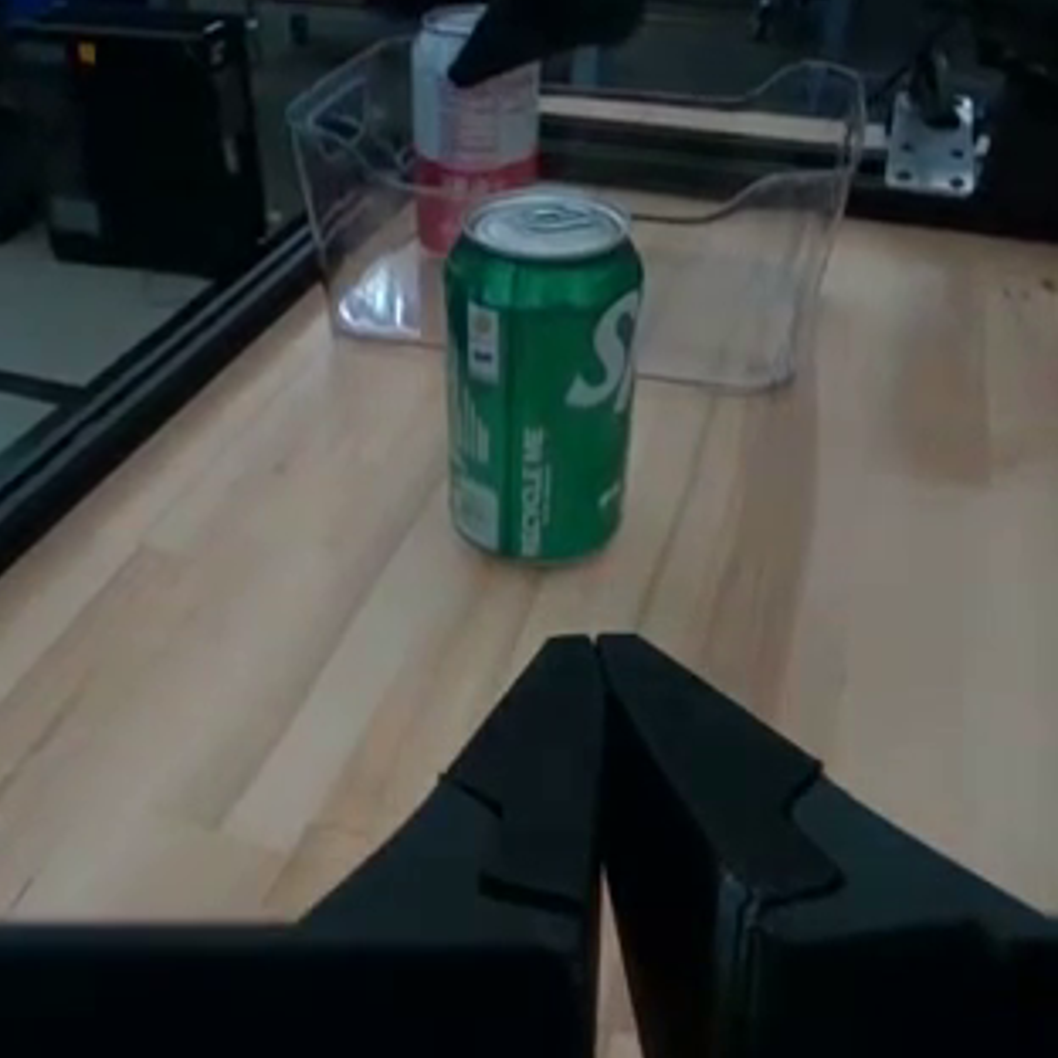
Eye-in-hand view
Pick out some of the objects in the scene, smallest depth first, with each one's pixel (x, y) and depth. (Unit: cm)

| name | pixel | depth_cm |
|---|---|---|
| green soda can | [544, 289] | 33.2 |
| clear plastic bin | [378, 306] | 54.9 |
| black computer case | [144, 120] | 243.9 |

